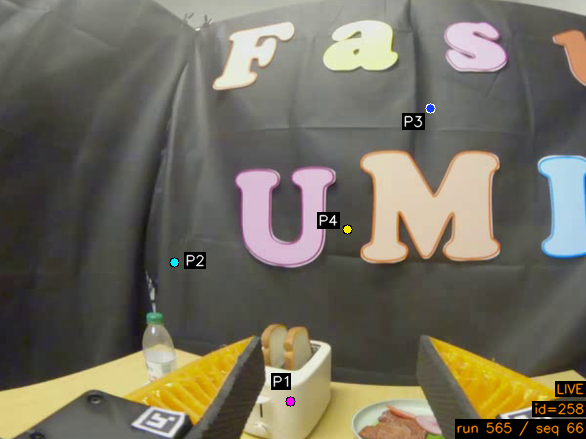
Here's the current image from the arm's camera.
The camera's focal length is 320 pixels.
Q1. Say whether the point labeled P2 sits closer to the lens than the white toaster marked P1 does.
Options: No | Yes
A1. No

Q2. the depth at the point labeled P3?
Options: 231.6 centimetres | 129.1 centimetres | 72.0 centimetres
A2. 72.0 centimetres

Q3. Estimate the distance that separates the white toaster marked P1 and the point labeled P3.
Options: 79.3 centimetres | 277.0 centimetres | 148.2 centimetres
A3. 79.3 centimetres

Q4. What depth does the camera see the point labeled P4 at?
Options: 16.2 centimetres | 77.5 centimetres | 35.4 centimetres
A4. 77.5 centimetres

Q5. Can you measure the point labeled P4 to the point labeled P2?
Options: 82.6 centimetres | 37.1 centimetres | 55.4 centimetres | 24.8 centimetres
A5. 55.4 centimetres

